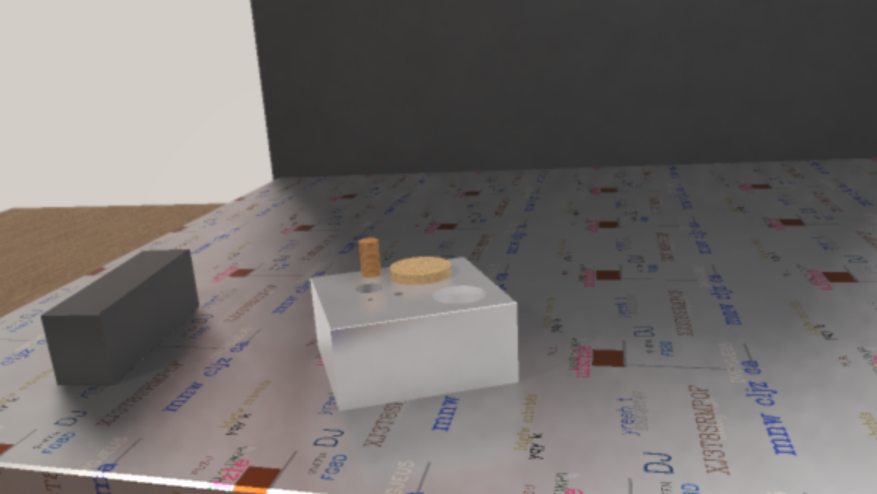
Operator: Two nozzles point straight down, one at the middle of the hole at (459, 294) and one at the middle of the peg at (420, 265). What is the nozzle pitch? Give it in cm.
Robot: 5.8 cm
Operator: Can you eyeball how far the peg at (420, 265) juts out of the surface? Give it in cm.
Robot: 0.8 cm
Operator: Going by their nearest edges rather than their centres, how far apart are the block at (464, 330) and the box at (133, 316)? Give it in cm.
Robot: 14.8 cm
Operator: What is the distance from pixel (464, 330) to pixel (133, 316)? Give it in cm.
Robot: 28.2 cm
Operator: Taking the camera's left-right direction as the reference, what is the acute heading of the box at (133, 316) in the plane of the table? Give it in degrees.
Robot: 85 deg
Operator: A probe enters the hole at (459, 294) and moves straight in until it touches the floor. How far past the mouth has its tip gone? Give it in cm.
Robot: 0.6 cm
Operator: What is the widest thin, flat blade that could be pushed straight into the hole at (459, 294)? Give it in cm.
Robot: 3.9 cm
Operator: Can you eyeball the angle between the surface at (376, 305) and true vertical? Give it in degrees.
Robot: 90 deg
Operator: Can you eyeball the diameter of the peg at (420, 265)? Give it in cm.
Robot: 4.8 cm
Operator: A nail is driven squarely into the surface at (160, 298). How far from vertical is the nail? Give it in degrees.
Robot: 90 deg
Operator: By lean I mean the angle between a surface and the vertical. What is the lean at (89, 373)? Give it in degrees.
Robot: 0 deg
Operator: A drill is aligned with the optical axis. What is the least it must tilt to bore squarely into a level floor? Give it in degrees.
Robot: 74 deg
